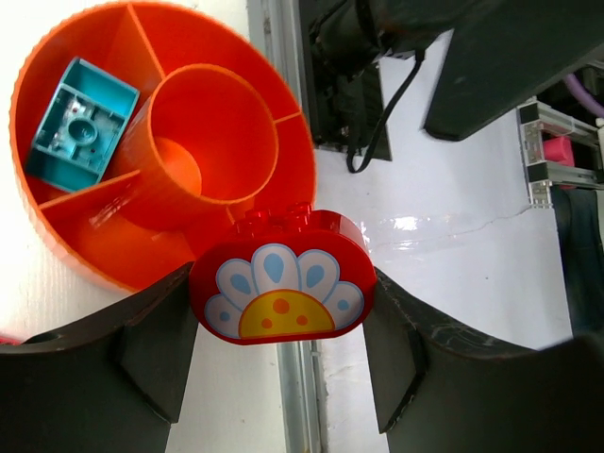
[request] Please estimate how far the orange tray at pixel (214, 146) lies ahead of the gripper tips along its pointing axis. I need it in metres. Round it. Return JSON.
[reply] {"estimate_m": 0.10}
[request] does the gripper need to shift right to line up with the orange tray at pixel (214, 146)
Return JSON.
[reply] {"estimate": false}
